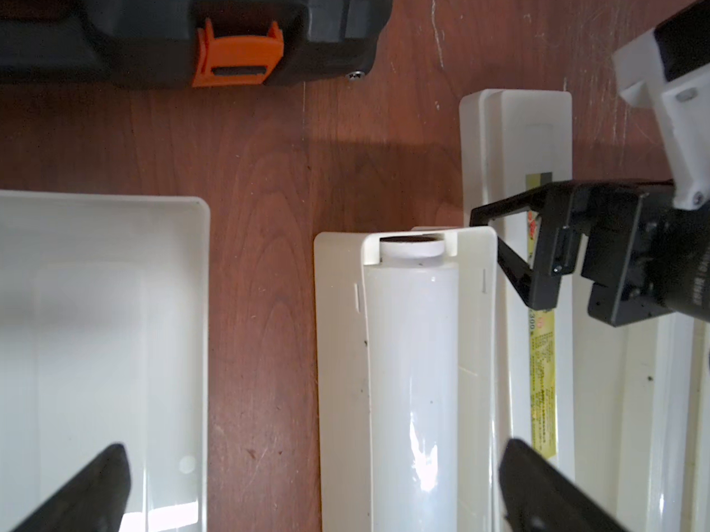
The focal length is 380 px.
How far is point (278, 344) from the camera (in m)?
0.232
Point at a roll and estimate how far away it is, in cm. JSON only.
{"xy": [412, 387], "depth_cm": 19.3}
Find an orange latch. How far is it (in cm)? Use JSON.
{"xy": [241, 54], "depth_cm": 15.5}
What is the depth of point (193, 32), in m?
0.139
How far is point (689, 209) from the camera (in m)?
0.179
